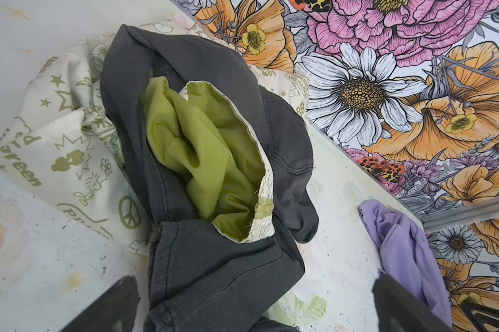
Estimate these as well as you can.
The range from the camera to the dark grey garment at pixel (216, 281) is 9.6 in.
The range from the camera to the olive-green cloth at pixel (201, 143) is 8.8 in.
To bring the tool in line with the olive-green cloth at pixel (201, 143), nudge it left.
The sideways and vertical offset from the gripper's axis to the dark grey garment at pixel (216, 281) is 1.5 in to the left and 5.1 in down.
